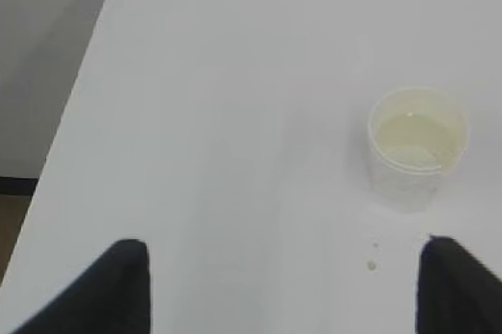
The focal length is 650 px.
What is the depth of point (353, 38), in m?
0.638
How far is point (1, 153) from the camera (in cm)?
136.8
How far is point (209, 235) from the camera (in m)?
0.524
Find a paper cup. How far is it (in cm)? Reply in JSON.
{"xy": [418, 127], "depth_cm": 51.4}
